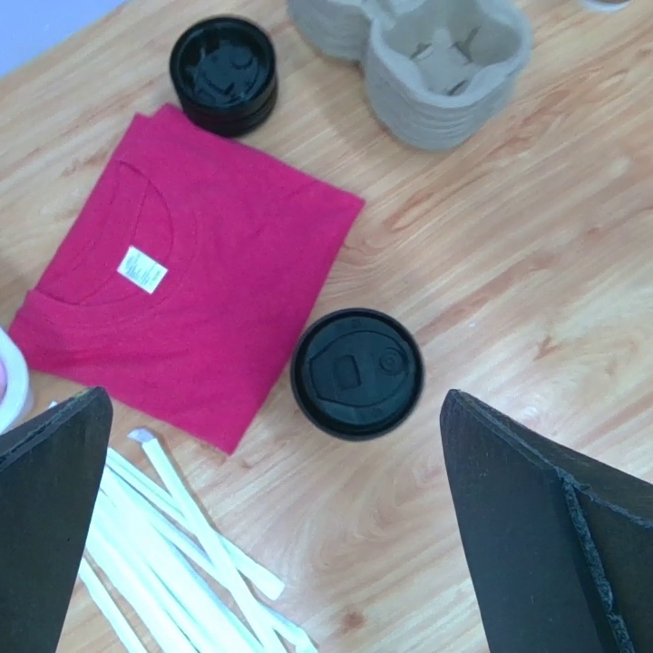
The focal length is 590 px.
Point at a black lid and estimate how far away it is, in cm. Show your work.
Position in the image: (356, 365)
Edge pixels: (310, 327), (403, 420)
Size in the image = √((403 - 310)² + (420 - 327)²) = 132 px
Real size ≈ 8.6 cm
Distance = focal length × real size / size in the image = 590 × 8.6 / 132 = 38.4 cm
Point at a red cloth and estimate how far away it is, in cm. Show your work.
Position in the image: (223, 214)
Edge pixels: (121, 400), (245, 146)
Size in the image = √((245 - 121)² + (400 - 146)²) = 283 px
Real size ≈ 24.3 cm
Distance = focal length × real size / size in the image = 590 × 24.3 / 283 = 50.7 cm
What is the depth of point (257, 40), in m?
0.499
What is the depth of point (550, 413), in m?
0.467
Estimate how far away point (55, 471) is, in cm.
11.3
